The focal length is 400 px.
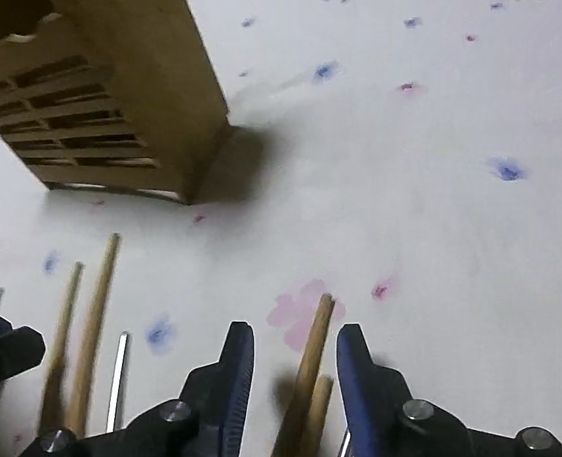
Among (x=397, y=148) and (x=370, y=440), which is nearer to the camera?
(x=370, y=440)

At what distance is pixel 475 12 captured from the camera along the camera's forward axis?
0.823ft

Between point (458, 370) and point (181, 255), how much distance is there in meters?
0.138

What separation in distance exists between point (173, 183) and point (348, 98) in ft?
0.370

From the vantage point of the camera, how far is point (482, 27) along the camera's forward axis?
23.9 cm

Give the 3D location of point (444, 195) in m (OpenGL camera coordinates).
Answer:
(0.074, 0.015, -0.172)

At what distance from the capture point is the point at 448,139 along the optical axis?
0.622ft

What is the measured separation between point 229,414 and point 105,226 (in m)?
0.176

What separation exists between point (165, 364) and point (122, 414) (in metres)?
0.032

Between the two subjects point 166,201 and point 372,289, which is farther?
point 166,201

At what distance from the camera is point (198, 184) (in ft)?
0.726

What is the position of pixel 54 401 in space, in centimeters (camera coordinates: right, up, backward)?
(-11.5, -8.7, -16.7)

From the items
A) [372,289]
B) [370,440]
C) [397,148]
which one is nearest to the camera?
[370,440]

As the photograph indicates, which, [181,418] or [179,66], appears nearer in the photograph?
[181,418]

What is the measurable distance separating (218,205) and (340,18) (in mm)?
194

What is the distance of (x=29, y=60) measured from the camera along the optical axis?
0.153 m

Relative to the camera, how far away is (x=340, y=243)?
6.89 inches

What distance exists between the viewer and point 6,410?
17.0 cm

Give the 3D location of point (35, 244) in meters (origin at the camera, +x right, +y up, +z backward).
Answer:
(-0.169, -0.011, -0.240)

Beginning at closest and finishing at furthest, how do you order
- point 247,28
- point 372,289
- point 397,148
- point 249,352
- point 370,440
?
1. point 370,440
2. point 249,352
3. point 372,289
4. point 397,148
5. point 247,28

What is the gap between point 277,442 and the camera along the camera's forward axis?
0.435 feet

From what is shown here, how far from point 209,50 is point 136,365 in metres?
0.261

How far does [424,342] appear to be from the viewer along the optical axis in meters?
0.139
